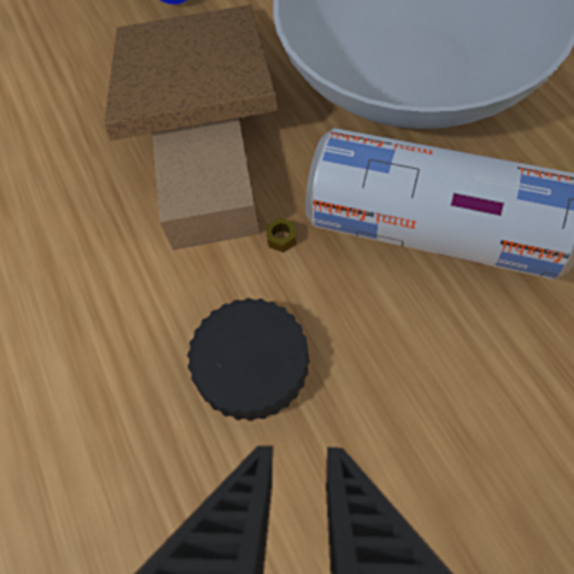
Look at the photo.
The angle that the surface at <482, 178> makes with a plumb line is 88°.
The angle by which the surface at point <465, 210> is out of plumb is 49°.
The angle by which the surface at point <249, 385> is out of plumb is 90°.
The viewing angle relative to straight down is 28°.
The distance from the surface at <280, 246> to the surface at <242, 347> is 6.5 centimetres.
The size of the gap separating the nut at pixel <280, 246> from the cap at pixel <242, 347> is 3.7 centimetres.
